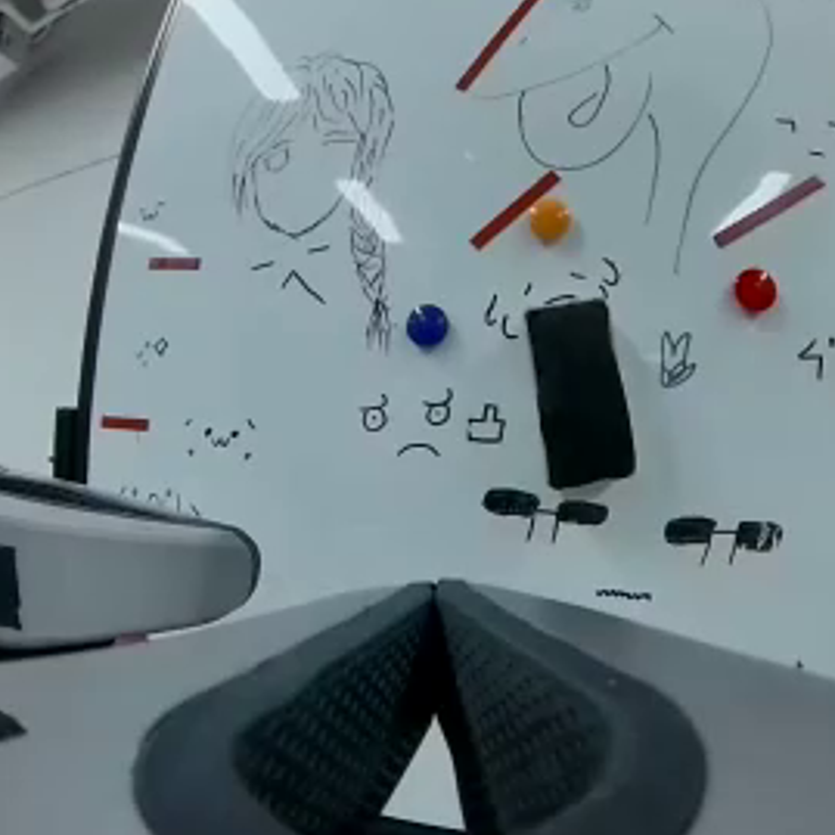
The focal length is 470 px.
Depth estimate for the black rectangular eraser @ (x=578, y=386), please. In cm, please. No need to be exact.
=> 27 cm
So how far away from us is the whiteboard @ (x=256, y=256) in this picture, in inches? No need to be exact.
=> 15 in
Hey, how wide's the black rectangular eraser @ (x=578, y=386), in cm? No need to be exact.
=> 5 cm
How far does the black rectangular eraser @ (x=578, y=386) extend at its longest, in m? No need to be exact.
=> 0.11 m
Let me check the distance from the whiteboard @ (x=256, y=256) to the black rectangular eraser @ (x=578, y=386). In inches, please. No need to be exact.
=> 11 in
